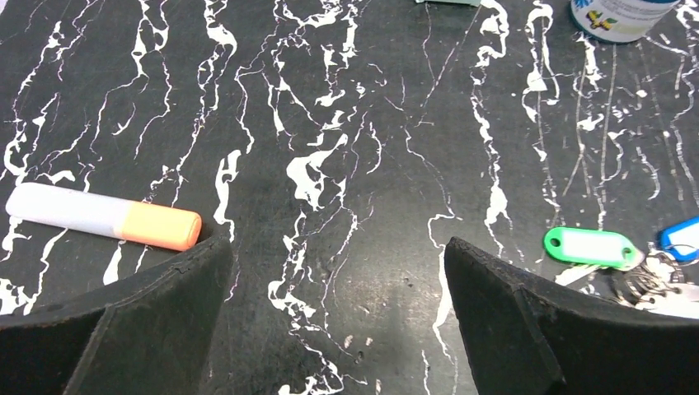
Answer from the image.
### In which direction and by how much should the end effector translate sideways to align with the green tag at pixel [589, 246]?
Right: 0.152 meters

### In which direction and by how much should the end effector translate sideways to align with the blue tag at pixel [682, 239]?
Right: 0.217 meters

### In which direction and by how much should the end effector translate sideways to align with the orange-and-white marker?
Left: 0.139 meters

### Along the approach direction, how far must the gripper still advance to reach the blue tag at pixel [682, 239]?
0.042 meters

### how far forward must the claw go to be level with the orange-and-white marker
0.043 meters

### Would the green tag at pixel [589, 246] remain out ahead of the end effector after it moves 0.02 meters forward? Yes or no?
Yes

